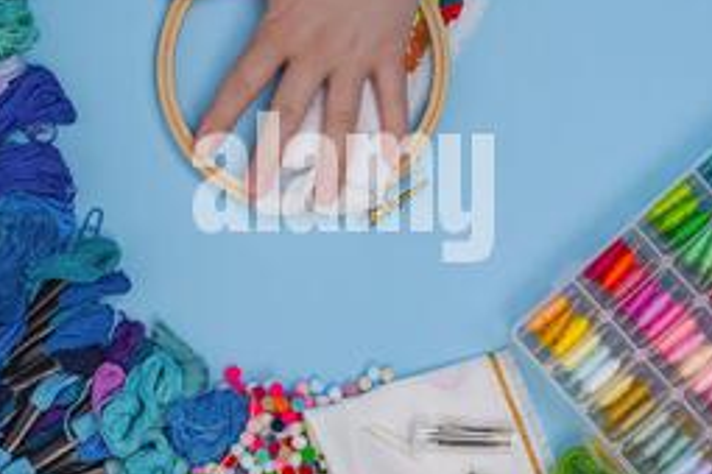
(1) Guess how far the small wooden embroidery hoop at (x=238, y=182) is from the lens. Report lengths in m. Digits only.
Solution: 1.54
